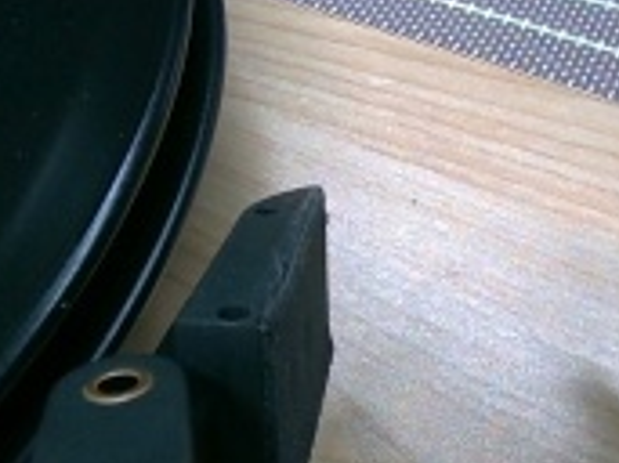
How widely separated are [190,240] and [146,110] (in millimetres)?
39

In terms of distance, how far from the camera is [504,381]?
0.114 metres

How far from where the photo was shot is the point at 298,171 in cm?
14.1

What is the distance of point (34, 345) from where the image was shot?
85mm

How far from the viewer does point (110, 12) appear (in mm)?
124

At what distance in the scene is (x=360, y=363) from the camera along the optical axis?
119 millimetres

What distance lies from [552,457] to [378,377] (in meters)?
0.028

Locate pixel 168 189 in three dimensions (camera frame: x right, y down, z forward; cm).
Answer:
(-1.8, -0.5, 10.5)

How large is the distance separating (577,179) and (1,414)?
0.311ft

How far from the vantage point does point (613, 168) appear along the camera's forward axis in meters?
0.132

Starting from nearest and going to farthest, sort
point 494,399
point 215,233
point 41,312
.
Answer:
1. point 41,312
2. point 494,399
3. point 215,233

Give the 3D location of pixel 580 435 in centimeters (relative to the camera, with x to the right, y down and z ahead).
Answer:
(3.9, 2.9, 10.8)

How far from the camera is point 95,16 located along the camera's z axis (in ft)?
0.416

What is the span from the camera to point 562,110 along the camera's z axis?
0.141 m

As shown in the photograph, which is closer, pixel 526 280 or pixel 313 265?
pixel 313 265

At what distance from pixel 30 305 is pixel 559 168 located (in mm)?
88

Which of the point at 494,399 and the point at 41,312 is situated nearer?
the point at 41,312

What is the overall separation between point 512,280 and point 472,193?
1.8 cm

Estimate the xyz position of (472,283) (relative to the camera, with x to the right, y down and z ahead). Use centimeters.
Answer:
(2.6, 0.8, 12.4)

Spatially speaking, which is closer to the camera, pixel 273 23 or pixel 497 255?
pixel 497 255

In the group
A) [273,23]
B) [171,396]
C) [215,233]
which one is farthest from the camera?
[273,23]

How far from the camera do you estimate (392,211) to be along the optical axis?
13.4 cm

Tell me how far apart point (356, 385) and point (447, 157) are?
0.045 metres
